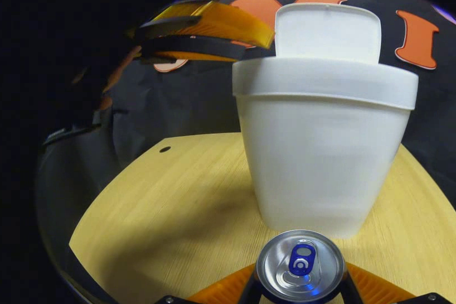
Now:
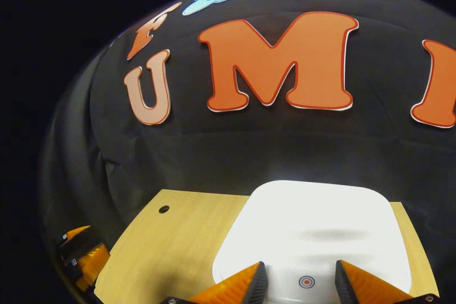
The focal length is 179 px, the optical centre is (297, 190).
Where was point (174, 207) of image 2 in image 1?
[174, 149]
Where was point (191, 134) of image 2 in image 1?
[205, 72]
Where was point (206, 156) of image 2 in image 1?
[216, 92]
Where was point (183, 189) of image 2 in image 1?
[185, 134]
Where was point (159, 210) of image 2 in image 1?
[159, 151]
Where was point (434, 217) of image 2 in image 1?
[434, 159]
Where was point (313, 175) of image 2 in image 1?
hidden
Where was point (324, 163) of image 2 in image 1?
hidden
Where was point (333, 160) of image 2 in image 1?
hidden
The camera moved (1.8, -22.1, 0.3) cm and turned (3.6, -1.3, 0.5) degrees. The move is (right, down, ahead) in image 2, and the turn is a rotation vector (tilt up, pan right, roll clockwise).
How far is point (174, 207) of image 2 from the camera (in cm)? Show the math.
Match in image 1: (174, 149)
Lens distortion: too large to triangulate
Depth by eye ≈ 58.3 cm
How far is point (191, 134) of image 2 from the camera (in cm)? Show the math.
Match in image 1: (205, 72)
Lens distortion: too large to triangulate
Depth by eye ≈ 43.7 cm
